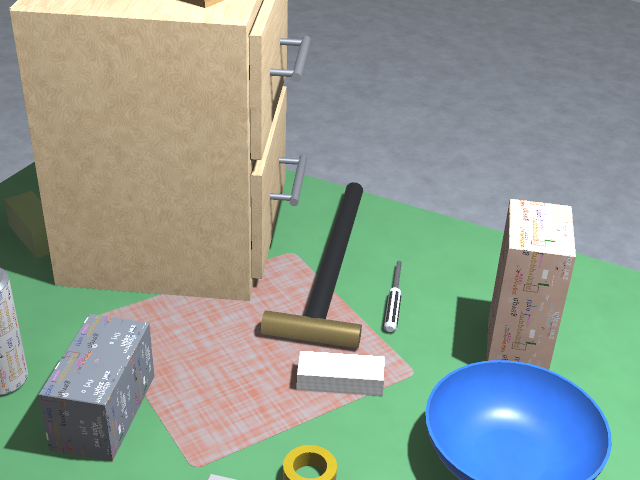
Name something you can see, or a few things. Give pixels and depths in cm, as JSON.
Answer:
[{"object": "block", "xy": [340, 373], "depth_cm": 94.4}]

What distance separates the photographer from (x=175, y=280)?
1067mm

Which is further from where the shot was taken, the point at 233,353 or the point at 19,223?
the point at 19,223

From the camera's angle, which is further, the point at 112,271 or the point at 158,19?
the point at 112,271

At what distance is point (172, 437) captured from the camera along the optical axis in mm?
893

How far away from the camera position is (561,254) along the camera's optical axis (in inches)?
34.82

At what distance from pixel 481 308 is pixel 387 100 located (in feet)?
7.472

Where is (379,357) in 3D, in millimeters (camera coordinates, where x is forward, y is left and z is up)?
(967, -63, -125)

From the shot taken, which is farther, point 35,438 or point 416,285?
point 416,285

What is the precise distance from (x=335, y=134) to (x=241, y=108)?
2131mm

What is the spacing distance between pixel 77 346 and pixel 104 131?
232mm

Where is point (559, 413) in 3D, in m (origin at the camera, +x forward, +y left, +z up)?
(0.911, -0.241, -0.174)

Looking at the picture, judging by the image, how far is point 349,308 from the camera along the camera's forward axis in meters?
1.070

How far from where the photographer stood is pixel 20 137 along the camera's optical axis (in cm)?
295.9

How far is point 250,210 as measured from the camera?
1.019 metres

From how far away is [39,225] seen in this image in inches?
44.12

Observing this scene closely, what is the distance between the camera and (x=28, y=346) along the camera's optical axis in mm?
997

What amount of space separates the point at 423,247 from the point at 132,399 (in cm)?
45.2
